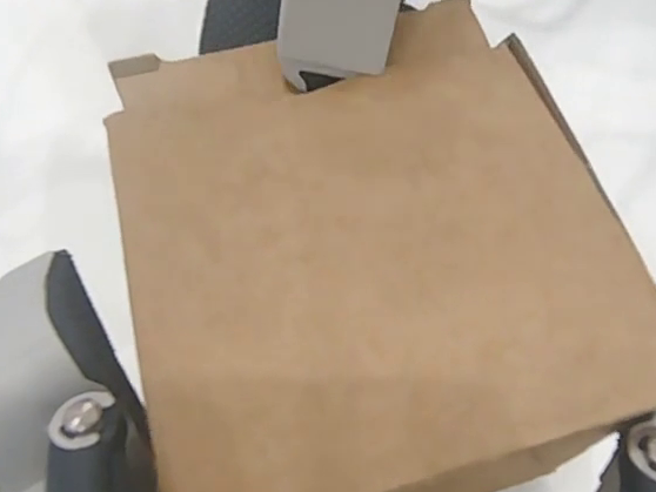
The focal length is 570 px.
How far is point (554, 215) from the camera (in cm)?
9.2
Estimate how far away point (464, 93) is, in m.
0.106
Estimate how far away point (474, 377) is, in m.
0.079
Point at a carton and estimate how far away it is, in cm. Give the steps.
Location: (368, 283)
Edges: (135, 334), (601, 189)
Size in the image = sqrt((601 - 135)**2 + (334 - 189)**2) = 488 px
Actual size ~ 7.9 cm
Depth = focal length * actual size / size in the image = 570 * 7.9 / 488 = 9.2 cm
